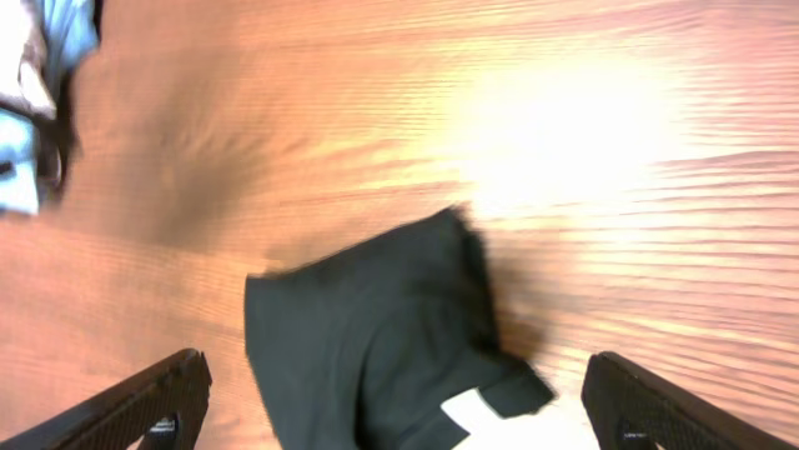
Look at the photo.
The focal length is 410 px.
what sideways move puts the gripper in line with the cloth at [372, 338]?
Left: 0.018 m
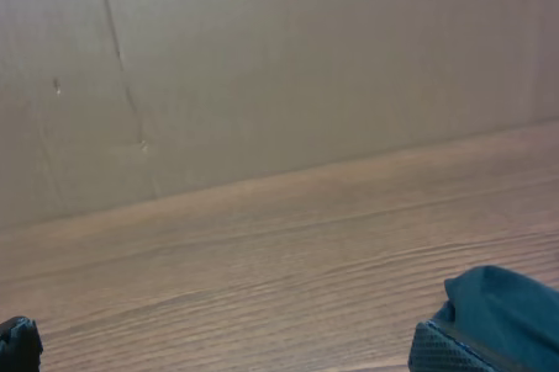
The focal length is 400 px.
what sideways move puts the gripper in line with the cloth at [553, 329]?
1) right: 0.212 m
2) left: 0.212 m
1
